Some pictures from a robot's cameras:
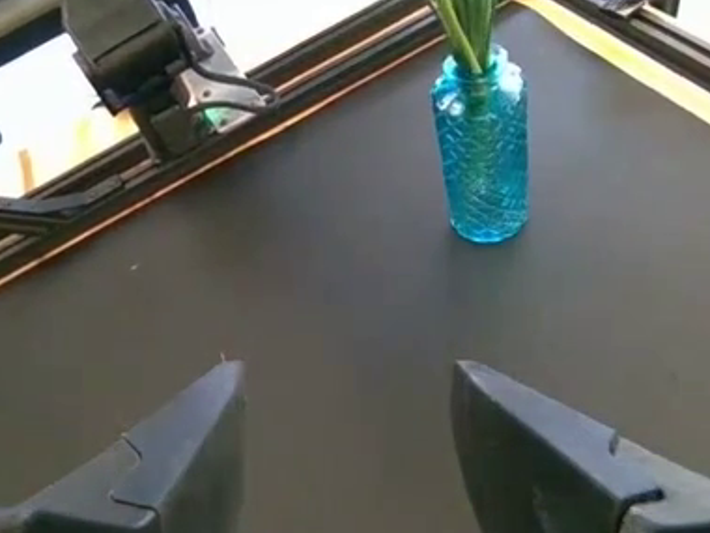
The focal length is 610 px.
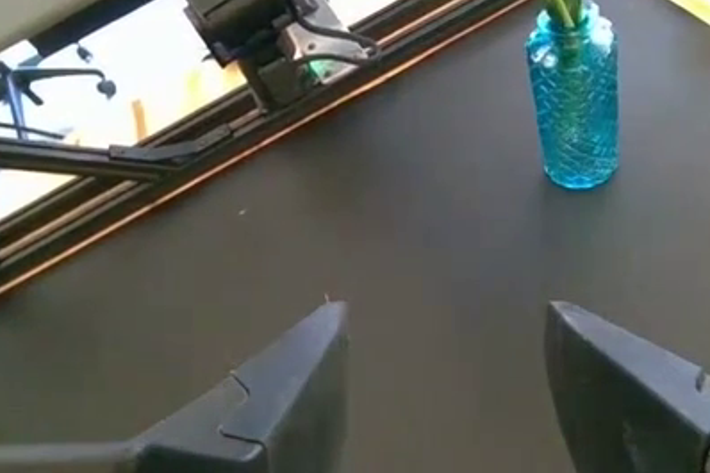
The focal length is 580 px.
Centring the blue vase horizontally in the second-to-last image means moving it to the left.
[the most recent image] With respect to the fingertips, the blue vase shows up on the right side of the frame.
